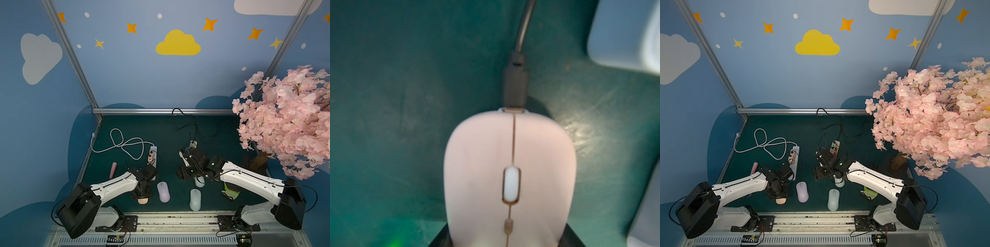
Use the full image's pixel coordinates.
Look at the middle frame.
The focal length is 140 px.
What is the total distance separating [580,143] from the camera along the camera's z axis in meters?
0.067

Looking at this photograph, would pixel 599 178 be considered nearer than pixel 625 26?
No

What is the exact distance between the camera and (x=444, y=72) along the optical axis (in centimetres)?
5.9

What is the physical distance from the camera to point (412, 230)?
0.103 m

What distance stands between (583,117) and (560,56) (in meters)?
0.028

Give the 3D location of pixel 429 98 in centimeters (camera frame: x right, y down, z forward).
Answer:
(-2.8, -1.0, 6.4)

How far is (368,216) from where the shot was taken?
0.326 feet

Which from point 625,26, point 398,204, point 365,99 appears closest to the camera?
point 625,26

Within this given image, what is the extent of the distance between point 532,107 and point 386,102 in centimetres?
6.4

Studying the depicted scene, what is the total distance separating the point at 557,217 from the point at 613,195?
50mm

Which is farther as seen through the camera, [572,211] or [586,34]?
[572,211]

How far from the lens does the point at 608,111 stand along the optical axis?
59mm

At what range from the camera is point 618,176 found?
0.072m

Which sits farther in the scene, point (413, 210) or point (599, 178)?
point (413, 210)

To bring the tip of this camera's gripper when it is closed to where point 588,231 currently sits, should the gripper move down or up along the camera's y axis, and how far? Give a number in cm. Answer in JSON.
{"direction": "down", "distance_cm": 1.8}

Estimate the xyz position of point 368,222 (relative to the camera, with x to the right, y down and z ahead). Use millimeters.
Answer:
(-92, 68, 102)

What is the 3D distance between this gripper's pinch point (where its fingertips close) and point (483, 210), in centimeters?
3.8

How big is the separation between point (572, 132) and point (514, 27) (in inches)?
1.94

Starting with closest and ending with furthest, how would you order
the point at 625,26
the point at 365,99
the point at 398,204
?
the point at 625,26 < the point at 365,99 < the point at 398,204

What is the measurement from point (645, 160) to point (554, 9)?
83 millimetres

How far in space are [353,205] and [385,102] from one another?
0.263ft

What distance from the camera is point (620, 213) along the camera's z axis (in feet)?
0.276

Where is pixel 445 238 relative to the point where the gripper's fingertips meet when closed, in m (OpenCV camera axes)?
(-0.031, -0.006, -0.026)

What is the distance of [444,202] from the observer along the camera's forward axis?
8.9 centimetres

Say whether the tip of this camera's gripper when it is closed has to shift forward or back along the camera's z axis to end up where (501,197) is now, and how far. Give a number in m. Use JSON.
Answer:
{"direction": "back", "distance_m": 0.032}

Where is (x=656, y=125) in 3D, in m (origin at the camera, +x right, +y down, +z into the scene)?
(0.076, 0.001, 0.059)

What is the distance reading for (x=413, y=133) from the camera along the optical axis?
0.233 ft
